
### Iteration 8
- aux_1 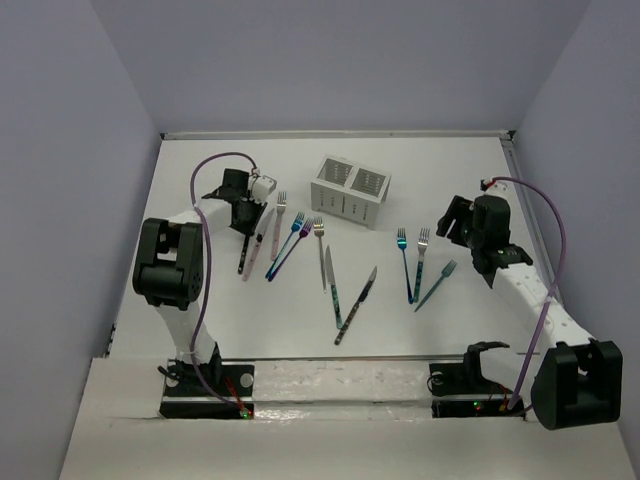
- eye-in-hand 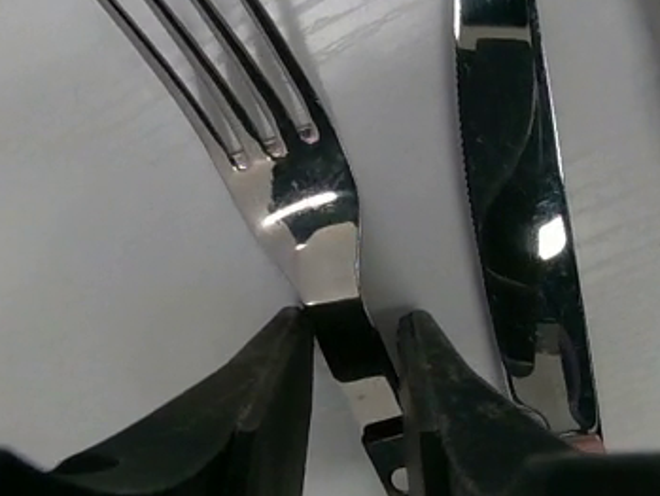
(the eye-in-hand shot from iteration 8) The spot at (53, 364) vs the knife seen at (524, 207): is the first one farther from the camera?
Yes


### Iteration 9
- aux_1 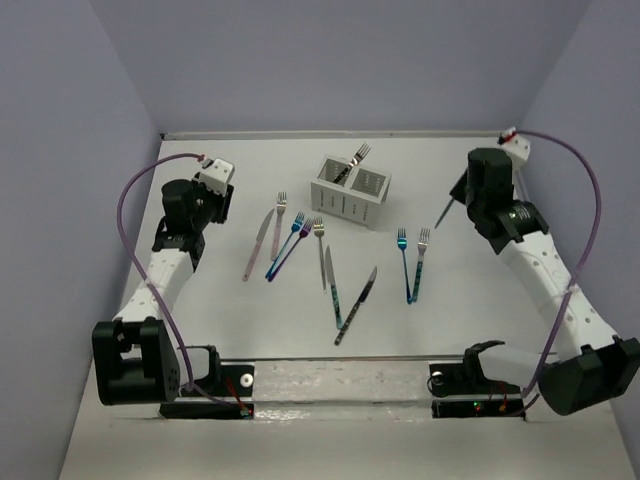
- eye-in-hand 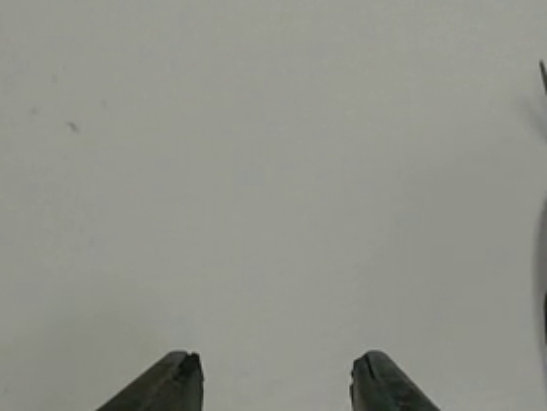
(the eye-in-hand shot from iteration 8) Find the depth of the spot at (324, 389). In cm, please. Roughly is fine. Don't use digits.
Sixteen centimetres

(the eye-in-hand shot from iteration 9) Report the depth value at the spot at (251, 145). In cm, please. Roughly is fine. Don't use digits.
Thirty-seven centimetres

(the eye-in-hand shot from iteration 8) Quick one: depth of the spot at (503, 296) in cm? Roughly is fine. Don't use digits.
Fourteen centimetres

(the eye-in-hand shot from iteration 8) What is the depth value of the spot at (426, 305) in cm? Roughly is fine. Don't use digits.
Fifteen centimetres

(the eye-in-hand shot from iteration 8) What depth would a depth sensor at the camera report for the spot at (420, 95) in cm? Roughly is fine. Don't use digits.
Thirteen centimetres

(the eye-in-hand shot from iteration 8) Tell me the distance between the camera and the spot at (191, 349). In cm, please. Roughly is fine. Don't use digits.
Sixteen centimetres

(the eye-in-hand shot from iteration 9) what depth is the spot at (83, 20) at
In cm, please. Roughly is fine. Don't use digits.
Forty-three centimetres

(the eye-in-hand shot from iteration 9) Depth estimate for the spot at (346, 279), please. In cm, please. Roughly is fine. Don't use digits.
Thirty-three centimetres

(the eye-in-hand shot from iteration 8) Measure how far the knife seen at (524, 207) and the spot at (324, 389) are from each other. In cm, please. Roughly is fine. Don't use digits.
Six centimetres

